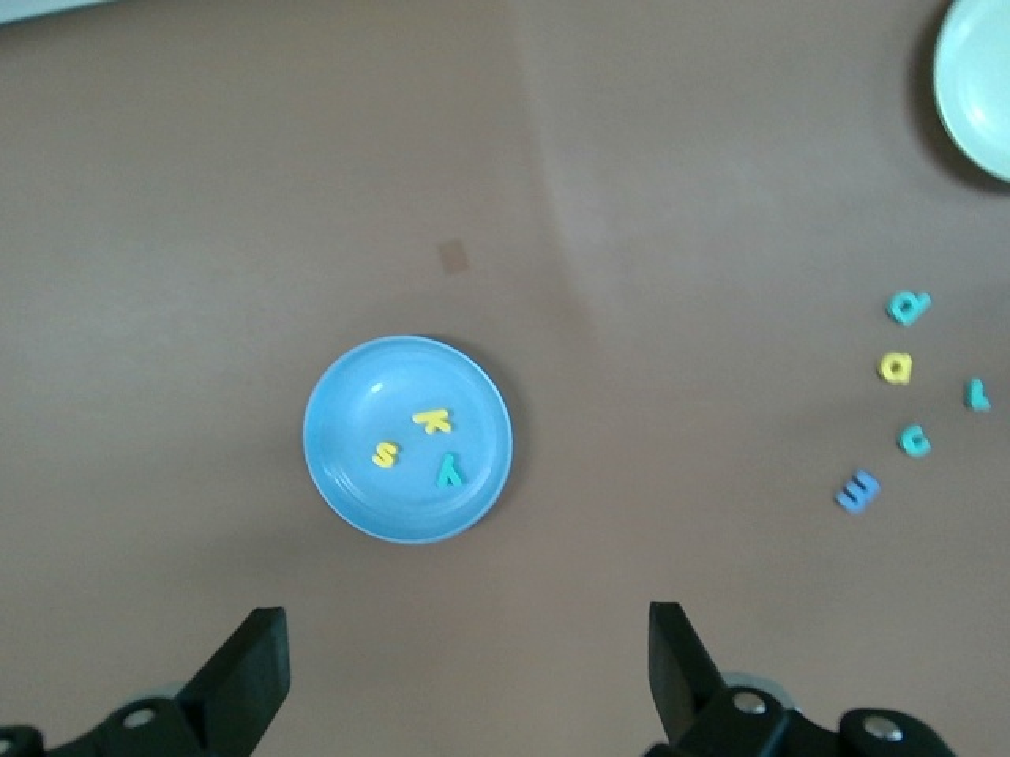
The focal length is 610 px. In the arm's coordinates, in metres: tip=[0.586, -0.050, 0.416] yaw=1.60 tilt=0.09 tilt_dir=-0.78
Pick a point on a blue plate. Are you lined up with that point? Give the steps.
Blue plate: pixel (418, 489)
Going straight down, the gripper lands at: (528, 383)
Error right in the picture: about -0.110 m
Error up in the picture: about -0.103 m
Picture right, in the arm's axes = (cos(yaw), sin(yaw)) = (cos(1.60), sin(1.60)) = (-0.029, 1.000)
Picture up, in the arm's axes = (-sin(yaw), cos(yaw)) = (-1.000, -0.029)
Move = error right * picture right + error up * picture up = -0.110 * (-0.029, 1.000) + (-0.103) * (-1.000, -0.029) = (0.106, -0.107) m
Goal = tip + move = (0.586, -0.050) + (0.106, -0.107) = (0.692, -0.157) m
Distance to move = sqrt(0.106^2 + (-0.107)^2) = 0.151 m
Lined up (within 0.02 m)? 0.151 >= 0.02, so no
